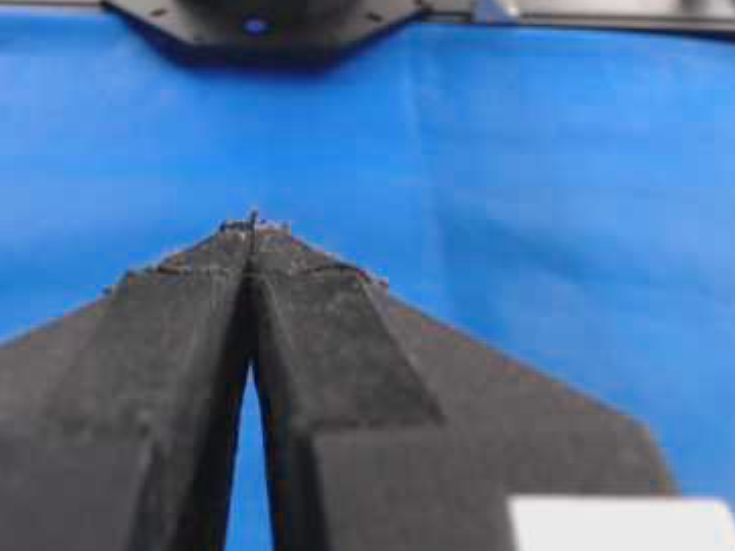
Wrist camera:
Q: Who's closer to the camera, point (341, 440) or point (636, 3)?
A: Point (341, 440) is closest.
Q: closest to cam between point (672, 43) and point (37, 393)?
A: Point (37, 393).
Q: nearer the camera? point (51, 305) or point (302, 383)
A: Point (302, 383).
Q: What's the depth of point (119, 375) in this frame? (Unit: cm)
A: Around 10.6 cm.
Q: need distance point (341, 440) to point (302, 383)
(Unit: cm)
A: They're about 1.4 cm apart.
